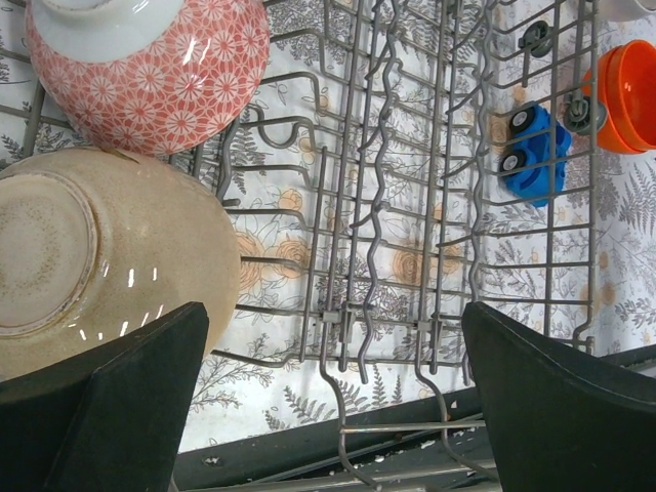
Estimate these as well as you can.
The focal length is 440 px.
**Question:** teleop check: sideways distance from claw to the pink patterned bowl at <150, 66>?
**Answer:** left: 7.8 cm

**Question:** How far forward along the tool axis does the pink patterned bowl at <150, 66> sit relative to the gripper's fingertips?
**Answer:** ~9.3 cm

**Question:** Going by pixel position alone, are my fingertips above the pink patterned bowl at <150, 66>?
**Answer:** no

